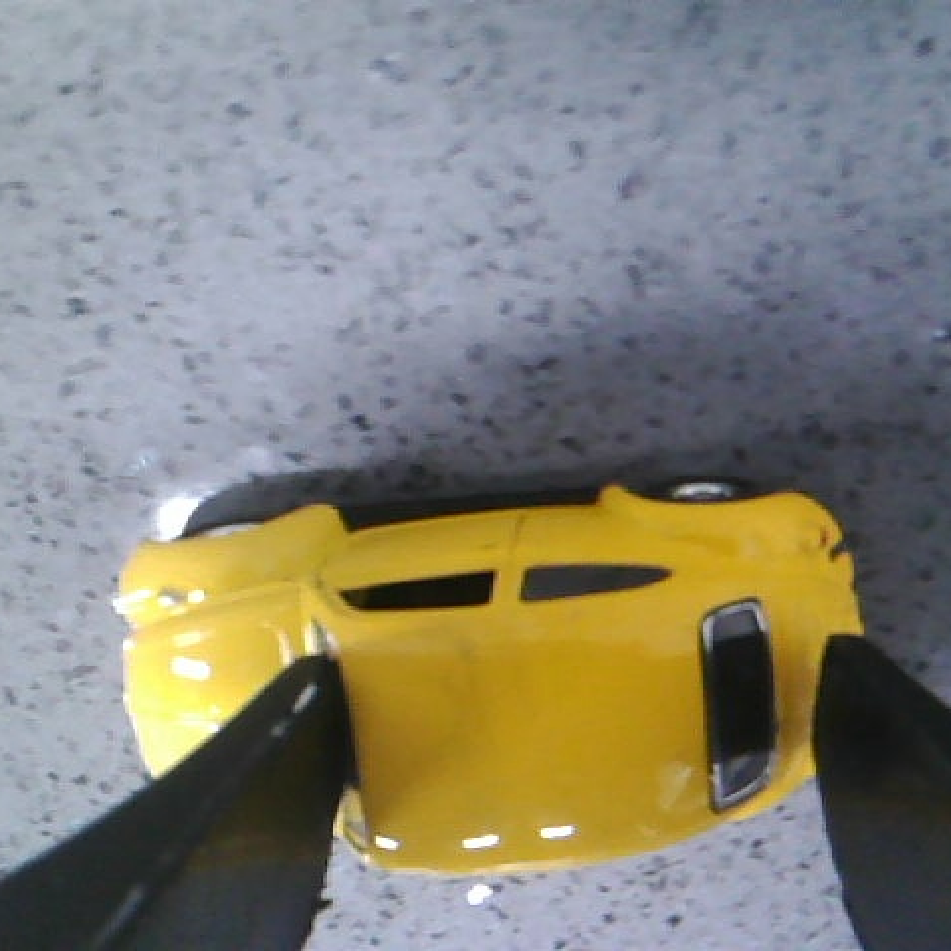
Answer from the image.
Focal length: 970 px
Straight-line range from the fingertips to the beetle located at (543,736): 1.0 centimeters.
